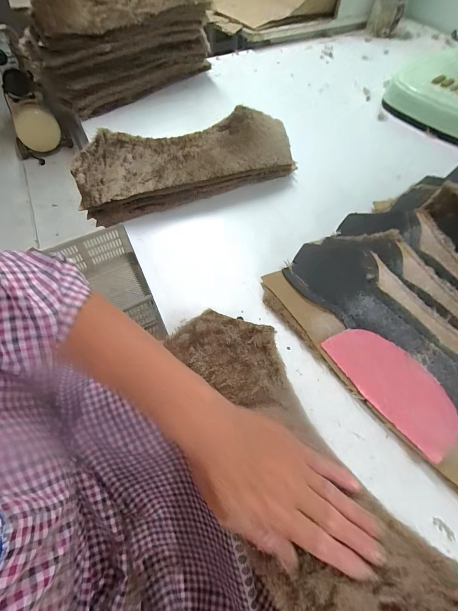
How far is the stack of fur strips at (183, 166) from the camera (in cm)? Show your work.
Endpoints: (77, 187), (284, 127)
Real size ~ 34.7 cm
Size in pixels = sqrt((284 - 77)**2 + (187 - 127)**2) = 216 px
Focal length ~ 290 px
Distance = focal length * real size / size in pixels = 290 * 34.7 / 216 = 46.6 cm
